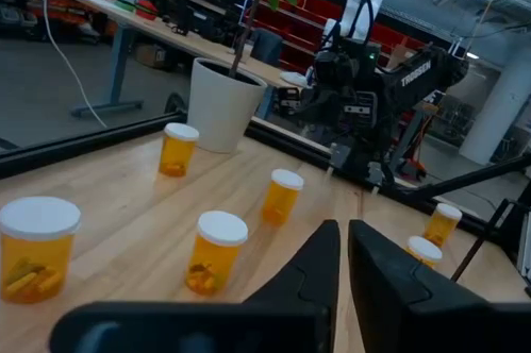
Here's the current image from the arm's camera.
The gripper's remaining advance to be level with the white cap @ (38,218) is 11.4cm.
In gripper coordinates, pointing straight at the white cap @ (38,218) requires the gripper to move down.
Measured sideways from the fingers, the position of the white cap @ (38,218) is 20.2cm left.
